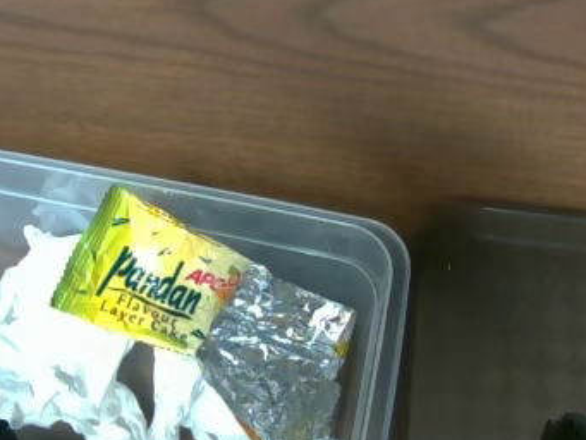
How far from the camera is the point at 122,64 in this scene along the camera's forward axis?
1.283ft

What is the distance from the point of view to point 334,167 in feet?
1.141

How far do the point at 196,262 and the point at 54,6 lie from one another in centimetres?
28.6

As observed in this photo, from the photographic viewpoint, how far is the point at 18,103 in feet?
1.245

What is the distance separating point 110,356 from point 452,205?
209 millimetres

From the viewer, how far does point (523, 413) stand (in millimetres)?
278

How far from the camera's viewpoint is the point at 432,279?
311mm

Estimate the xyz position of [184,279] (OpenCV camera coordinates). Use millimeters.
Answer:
(-47, 26, 243)

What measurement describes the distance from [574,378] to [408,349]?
0.086 metres

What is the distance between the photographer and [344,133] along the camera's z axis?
1.176 ft

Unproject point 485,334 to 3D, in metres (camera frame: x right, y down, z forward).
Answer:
(0.102, 0.061, 0.297)

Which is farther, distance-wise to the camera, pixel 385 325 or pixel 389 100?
pixel 389 100

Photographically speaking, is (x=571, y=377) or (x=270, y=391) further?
(x=571, y=377)

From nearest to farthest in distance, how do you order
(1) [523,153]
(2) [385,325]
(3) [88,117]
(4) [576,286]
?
(2) [385,325] < (4) [576,286] < (1) [523,153] < (3) [88,117]

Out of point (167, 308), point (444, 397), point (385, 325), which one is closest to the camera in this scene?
point (385, 325)

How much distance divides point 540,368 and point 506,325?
1.07 inches

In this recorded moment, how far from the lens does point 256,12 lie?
0.407 meters

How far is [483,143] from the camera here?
35.1cm

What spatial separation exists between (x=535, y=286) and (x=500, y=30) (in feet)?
0.609

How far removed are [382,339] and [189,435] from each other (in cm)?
13.0

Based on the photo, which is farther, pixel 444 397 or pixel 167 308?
pixel 444 397

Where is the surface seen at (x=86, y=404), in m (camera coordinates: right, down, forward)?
(-0.094, 0.084, 0.247)

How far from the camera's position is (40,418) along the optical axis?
257mm
